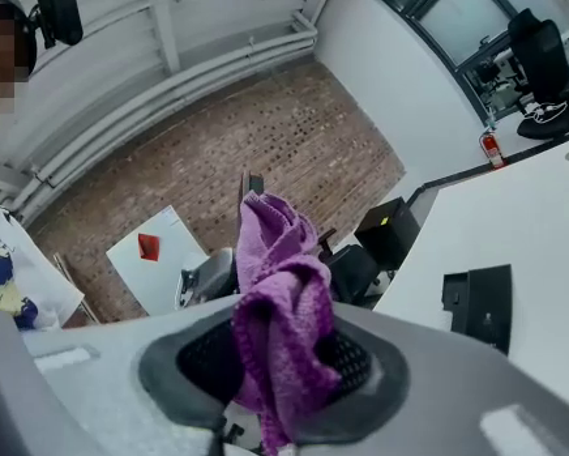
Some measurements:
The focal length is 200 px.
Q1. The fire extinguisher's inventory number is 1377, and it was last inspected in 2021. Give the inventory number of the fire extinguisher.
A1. It is 1377.

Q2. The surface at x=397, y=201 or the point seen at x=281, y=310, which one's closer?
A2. point seen at x=281, y=310

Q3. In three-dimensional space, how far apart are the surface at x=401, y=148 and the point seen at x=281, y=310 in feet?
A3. 9.0

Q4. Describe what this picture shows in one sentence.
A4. A gripper holds a crumpled purple cloth in a room with a brick wall, white tables, black chairs and a fire extinguisher.

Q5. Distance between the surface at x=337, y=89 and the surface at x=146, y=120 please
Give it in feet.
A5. 7.4

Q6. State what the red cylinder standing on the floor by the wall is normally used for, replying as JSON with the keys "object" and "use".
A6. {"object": "fire extinguisher", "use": "putting out small fires"}

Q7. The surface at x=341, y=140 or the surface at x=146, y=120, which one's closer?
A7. surface at x=146, y=120

